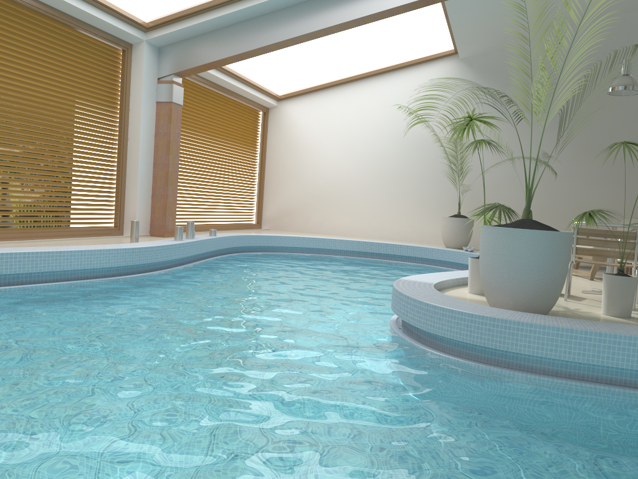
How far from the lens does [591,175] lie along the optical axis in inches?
453

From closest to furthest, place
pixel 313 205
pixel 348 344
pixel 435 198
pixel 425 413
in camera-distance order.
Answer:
pixel 425 413
pixel 348 344
pixel 435 198
pixel 313 205

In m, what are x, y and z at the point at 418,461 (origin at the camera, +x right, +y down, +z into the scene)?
(0.39, 0.87, 2.16)

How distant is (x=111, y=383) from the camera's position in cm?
279

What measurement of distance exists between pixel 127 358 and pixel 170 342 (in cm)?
44

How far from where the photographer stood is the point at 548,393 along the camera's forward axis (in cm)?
312

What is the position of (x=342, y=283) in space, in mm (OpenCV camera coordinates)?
(296, 556, 6999)

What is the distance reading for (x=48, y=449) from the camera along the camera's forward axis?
2.04 meters

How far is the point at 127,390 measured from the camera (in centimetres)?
271

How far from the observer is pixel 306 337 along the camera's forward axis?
4.03 meters

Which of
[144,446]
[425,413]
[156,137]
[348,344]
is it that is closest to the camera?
[144,446]

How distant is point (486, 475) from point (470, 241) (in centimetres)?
1064

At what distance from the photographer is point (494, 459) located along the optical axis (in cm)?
223

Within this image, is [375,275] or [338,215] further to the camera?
[338,215]

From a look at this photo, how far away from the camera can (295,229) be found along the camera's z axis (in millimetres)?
13627

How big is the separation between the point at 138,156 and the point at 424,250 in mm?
5224

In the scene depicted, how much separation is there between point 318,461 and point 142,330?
7.19ft

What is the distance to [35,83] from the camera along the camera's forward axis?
724 cm

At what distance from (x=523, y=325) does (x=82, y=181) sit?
6936mm

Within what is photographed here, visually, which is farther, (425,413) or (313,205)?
(313,205)

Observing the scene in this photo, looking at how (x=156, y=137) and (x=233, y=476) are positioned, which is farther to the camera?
(x=156, y=137)

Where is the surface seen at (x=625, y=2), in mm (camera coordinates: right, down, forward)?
(5740, -4444, 10357)

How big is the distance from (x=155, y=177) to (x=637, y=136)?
9.45m
